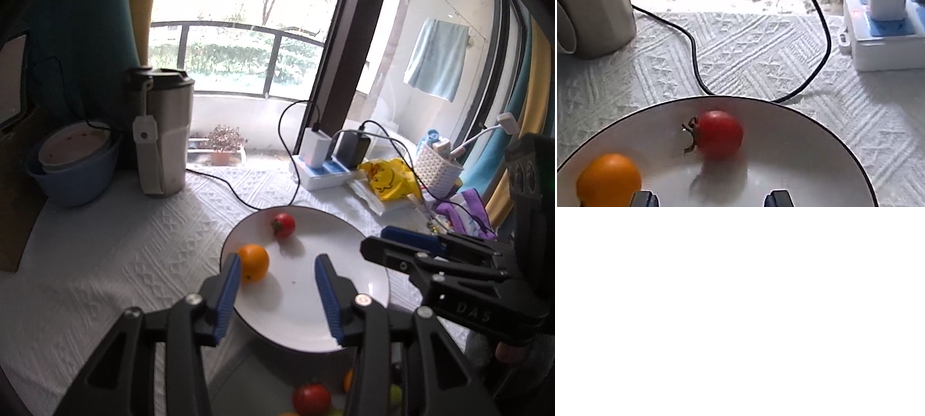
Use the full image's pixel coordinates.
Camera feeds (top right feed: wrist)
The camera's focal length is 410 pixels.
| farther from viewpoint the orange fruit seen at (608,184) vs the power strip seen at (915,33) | the power strip |
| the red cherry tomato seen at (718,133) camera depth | 22.5 centimetres |
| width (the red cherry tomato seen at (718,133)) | 2.9 centimetres |
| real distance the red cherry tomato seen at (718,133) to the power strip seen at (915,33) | 15.6 centimetres |
